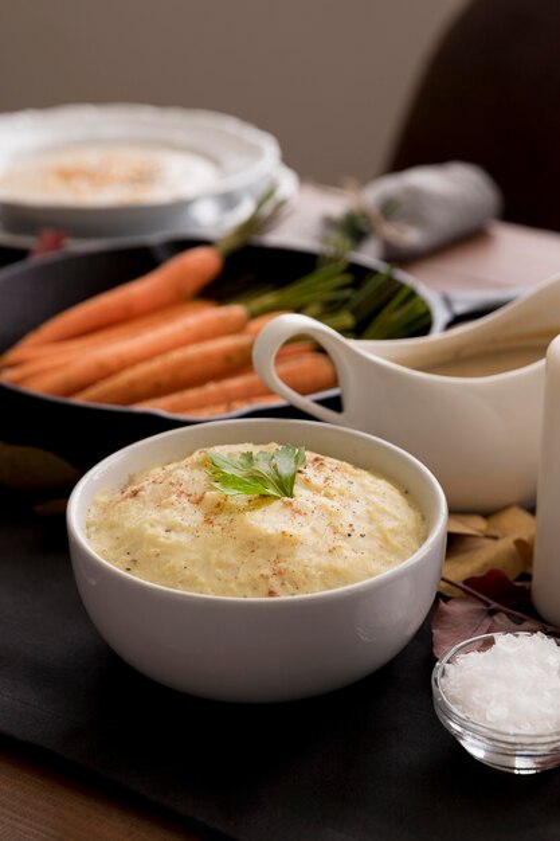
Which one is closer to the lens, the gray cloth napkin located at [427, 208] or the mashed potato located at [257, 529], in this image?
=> The mashed potato.
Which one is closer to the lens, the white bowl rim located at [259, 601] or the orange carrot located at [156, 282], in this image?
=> The white bowl rim.
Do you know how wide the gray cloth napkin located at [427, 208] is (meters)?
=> About 0.057 m.
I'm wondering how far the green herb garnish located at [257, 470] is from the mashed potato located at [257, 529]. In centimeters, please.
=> About 3.2 cm.
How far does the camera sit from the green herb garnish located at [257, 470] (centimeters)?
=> About 72.5 cm.
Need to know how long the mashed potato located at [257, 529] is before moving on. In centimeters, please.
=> About 13.0 cm.
